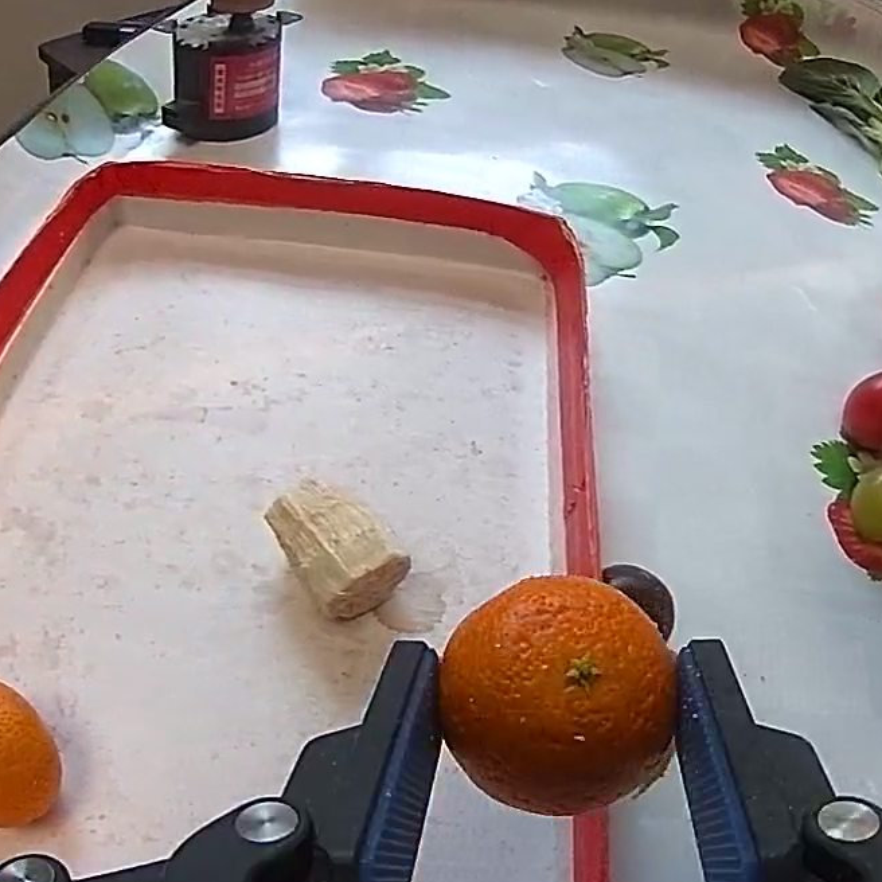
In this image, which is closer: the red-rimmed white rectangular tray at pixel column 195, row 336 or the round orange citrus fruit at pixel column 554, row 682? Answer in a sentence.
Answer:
That's the round orange citrus fruit.
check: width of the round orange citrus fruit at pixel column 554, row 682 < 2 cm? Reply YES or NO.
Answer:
NO.
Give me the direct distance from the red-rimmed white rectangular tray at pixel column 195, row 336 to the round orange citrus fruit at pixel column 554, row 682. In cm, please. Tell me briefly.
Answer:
22.6 cm
